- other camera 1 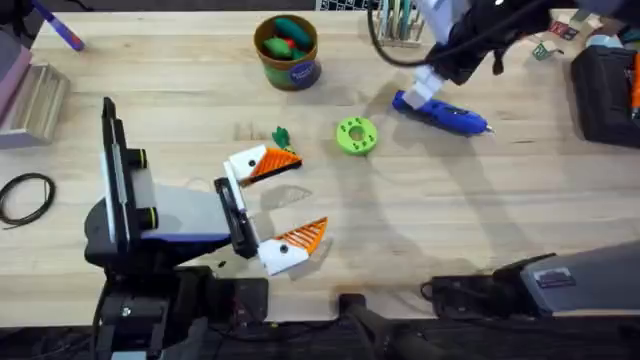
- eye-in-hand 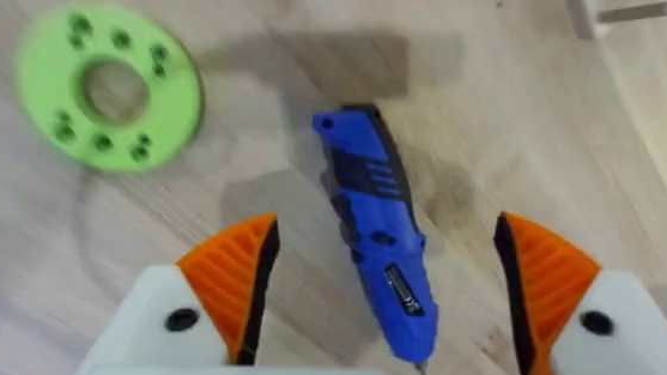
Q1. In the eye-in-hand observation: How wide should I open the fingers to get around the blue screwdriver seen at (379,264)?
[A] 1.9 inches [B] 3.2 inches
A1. A

